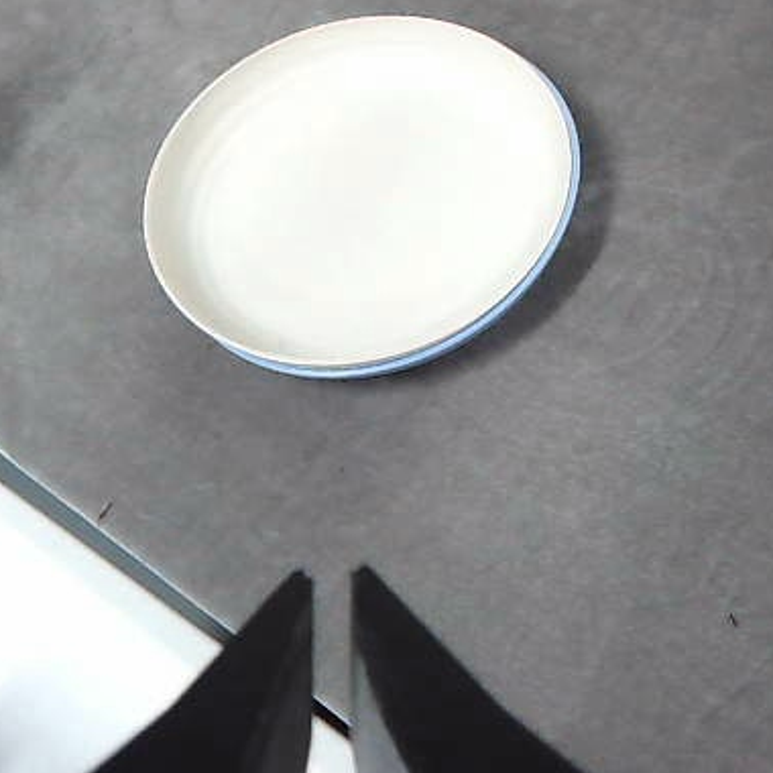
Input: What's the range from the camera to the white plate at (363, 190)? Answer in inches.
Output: It's about 17.8in away.
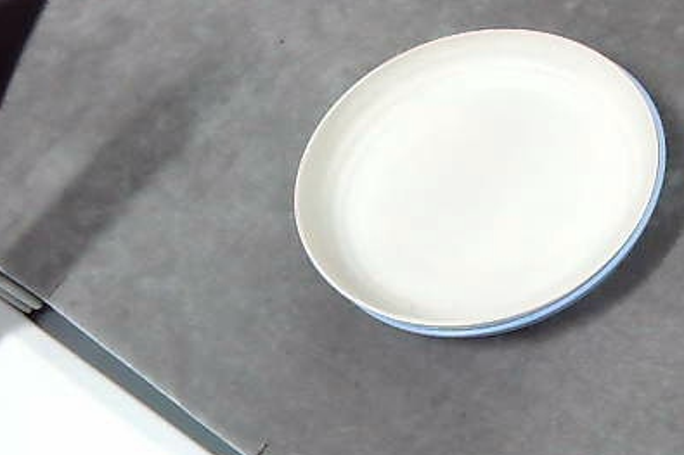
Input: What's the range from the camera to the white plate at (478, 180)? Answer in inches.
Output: It's about 17.8in away.
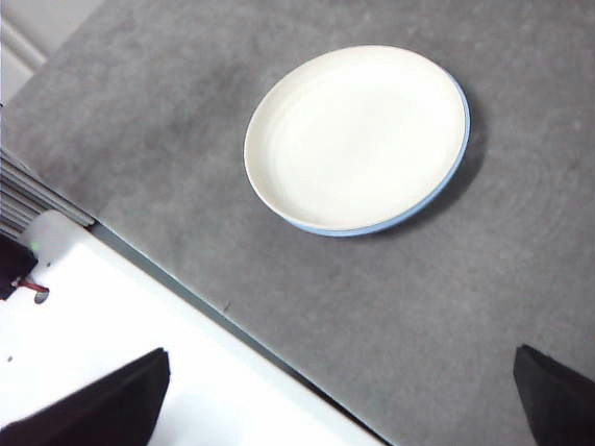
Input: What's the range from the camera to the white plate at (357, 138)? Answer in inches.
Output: It's about 17.6in away.
